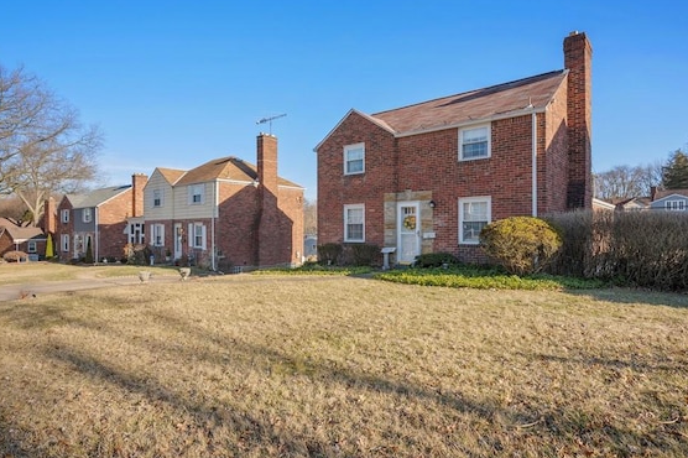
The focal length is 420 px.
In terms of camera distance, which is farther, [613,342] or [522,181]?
[522,181]

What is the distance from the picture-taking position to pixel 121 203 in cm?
3584

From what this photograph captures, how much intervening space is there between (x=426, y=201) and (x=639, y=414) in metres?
12.6

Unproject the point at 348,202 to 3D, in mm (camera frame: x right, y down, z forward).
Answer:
(185, -1148, 18309)

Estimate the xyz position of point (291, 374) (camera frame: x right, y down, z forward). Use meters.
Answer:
(-0.61, 1.69, 4.91)

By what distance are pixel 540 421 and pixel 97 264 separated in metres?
34.9

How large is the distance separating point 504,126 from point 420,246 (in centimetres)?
515

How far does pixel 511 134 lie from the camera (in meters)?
14.1

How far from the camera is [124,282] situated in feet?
51.2

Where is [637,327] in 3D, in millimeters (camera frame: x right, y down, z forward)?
(4346, 1456, 6251)

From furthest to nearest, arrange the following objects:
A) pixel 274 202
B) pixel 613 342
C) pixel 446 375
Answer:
pixel 274 202 > pixel 613 342 > pixel 446 375

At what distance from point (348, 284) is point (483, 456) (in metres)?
8.64

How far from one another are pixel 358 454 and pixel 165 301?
26.0 ft

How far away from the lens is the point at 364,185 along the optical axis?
700 inches

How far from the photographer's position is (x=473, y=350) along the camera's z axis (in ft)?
17.7

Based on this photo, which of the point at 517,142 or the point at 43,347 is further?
the point at 517,142

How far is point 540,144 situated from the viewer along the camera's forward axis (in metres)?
13.5

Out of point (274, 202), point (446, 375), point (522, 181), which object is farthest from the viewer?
point (274, 202)

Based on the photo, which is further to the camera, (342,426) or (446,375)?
(446,375)

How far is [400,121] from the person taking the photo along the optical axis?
59.8ft

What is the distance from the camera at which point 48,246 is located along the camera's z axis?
42.1 metres

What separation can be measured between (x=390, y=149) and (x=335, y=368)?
13142 mm

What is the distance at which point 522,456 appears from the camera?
123 inches
